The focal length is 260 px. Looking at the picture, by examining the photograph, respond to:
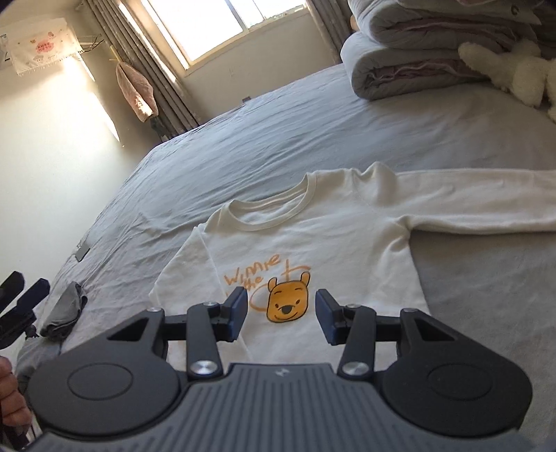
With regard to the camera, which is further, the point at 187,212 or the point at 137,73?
the point at 137,73

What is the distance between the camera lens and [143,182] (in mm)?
1095

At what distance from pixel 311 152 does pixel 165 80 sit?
7.749 feet

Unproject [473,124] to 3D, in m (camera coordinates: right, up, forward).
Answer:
(0.320, 0.177, 0.311)

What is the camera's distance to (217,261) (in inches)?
14.48

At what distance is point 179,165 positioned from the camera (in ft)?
3.148

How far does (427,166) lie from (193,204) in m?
0.483

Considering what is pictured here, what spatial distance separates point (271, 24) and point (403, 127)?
2162 mm

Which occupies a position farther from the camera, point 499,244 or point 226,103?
point 226,103

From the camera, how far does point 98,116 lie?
179.7 cm

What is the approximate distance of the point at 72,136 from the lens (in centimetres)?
151.7

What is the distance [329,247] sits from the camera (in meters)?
0.290

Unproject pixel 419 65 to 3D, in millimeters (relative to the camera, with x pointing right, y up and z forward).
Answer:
(334, 397, 456)

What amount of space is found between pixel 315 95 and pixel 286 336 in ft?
2.693

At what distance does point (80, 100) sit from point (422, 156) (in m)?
2.612

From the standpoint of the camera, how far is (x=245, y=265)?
336 millimetres

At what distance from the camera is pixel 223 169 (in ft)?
2.146

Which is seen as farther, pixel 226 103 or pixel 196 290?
pixel 226 103

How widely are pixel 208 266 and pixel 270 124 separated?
57.4 cm

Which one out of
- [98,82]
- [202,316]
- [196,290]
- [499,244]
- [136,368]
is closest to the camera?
[136,368]

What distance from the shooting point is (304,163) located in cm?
46.7

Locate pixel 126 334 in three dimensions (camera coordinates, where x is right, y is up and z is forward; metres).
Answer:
(-0.050, -0.033, 0.068)

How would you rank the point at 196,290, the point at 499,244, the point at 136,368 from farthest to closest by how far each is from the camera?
the point at 196,290 → the point at 499,244 → the point at 136,368
